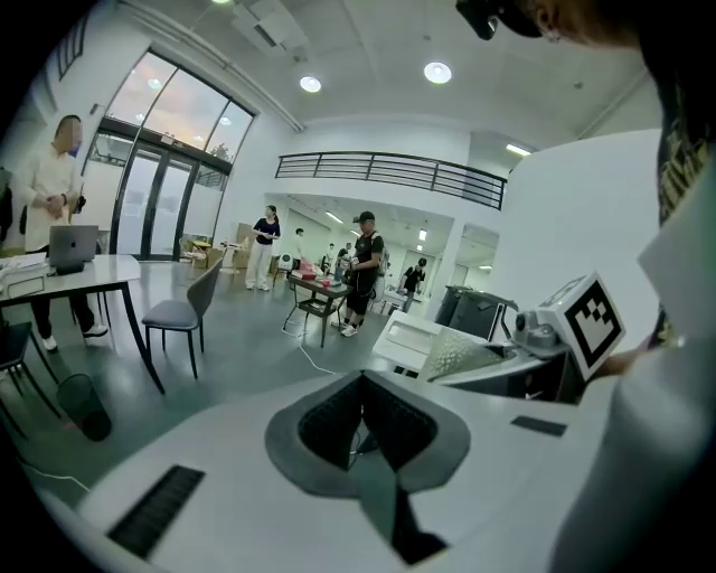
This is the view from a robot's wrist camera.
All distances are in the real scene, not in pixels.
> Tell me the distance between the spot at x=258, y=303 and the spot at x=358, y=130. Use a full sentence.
The actual distance between the spot at x=258, y=303 and the spot at x=358, y=130 is close to 503.6 centimeters.
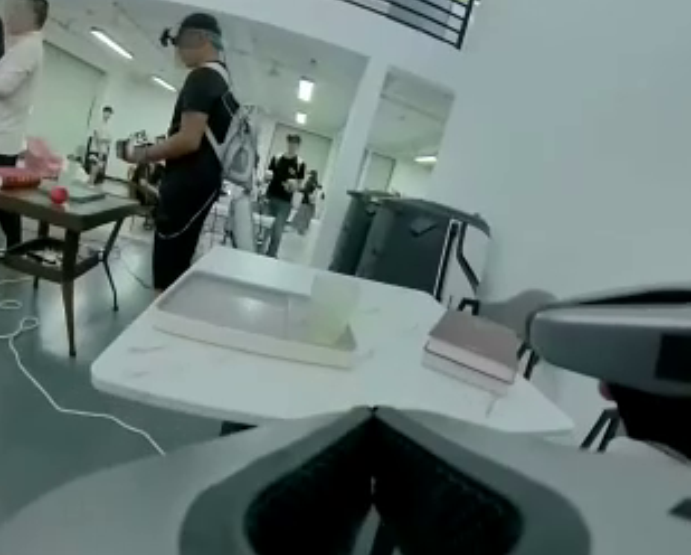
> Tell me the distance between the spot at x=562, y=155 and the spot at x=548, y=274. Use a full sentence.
The actual distance between the spot at x=562, y=155 and the spot at x=548, y=274 is close to 67.8 centimeters.
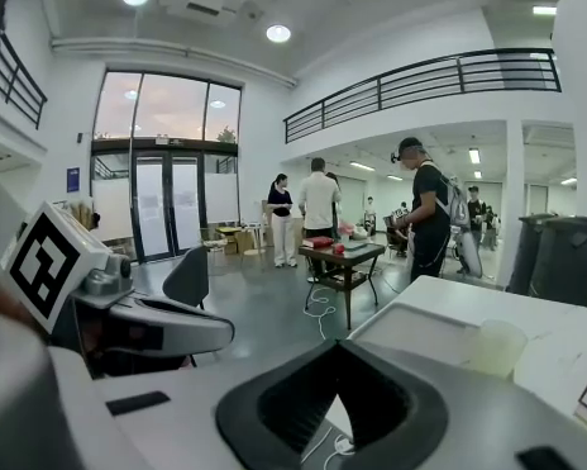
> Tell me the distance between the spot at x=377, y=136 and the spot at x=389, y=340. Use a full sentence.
The actual distance between the spot at x=377, y=136 and the spot at x=389, y=340 is close to 373.3 centimeters.
